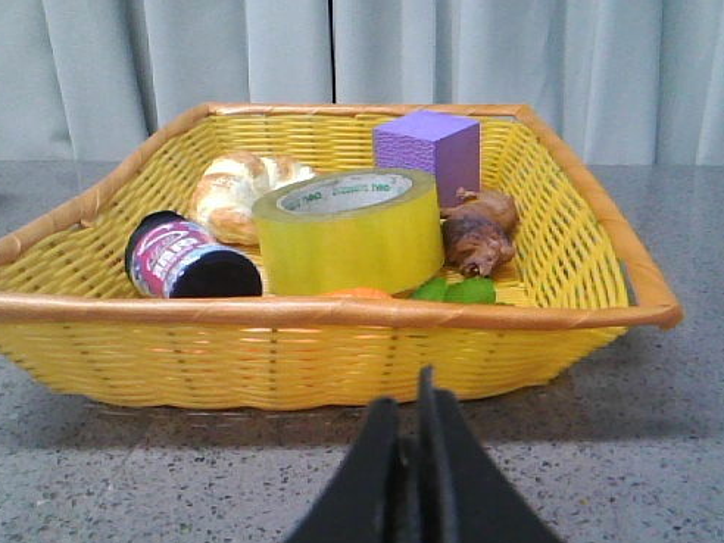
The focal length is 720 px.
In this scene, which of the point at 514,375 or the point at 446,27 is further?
the point at 446,27

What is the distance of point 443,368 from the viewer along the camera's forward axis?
291 mm

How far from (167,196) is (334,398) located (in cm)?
25.8

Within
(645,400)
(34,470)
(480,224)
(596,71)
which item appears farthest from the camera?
(596,71)

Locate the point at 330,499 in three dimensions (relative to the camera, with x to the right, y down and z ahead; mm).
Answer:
(-4, 26, 84)

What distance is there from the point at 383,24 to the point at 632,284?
507 mm

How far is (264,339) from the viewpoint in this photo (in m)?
0.273

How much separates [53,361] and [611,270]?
0.772 feet

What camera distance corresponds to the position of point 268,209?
1.386 feet

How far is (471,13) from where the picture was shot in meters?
0.691

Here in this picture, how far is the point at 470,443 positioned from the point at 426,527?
13mm

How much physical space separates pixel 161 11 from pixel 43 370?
1.733 feet

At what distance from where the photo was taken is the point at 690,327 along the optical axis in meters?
0.386

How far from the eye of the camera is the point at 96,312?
266 millimetres

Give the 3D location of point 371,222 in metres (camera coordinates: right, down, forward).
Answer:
(0.005, -0.026, 0.387)

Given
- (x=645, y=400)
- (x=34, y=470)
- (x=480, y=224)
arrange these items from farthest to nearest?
1. (x=480, y=224)
2. (x=645, y=400)
3. (x=34, y=470)

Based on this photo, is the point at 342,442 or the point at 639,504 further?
the point at 342,442

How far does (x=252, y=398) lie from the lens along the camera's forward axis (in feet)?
0.993

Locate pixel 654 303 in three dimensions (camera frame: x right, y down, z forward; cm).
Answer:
(11.0, 1.2, 26.9)

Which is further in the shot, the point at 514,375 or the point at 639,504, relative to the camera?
the point at 514,375

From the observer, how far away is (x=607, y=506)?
0.846 ft

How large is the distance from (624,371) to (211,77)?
0.565 metres

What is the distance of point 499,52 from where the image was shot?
71.2 centimetres
